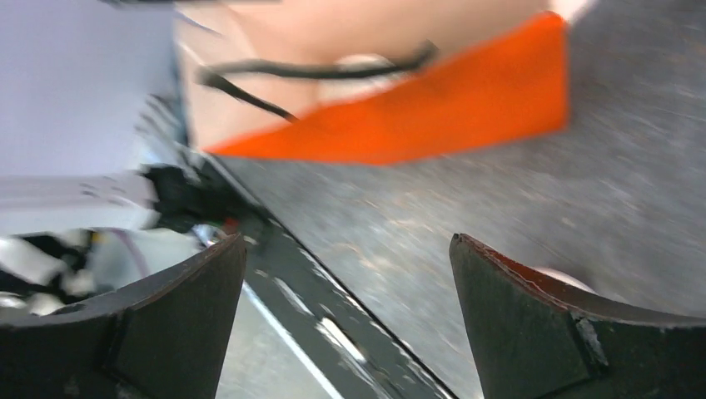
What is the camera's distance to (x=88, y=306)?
0.08m

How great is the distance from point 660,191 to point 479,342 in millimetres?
313

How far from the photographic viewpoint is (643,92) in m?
0.33

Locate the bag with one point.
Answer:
[433, 116]

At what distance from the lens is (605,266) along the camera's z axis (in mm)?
337

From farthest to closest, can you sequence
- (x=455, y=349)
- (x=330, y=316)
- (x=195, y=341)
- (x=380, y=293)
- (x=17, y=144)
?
(x=17, y=144)
(x=330, y=316)
(x=380, y=293)
(x=455, y=349)
(x=195, y=341)

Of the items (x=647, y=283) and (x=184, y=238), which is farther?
(x=184, y=238)

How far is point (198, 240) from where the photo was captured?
24.88 inches

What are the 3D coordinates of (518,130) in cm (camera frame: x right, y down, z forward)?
(16.1, -6.7, 34.6)

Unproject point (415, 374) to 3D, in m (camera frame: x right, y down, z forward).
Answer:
(0.076, 0.208, 0.427)

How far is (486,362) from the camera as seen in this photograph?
0.11 meters

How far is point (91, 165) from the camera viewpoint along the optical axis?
0.72 meters

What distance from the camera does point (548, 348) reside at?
0.08m

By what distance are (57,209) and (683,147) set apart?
60.5 cm

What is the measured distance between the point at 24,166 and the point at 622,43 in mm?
896

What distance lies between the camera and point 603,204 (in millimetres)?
339

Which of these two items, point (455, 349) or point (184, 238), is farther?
point (184, 238)

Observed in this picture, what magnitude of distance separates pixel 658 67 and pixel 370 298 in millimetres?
379
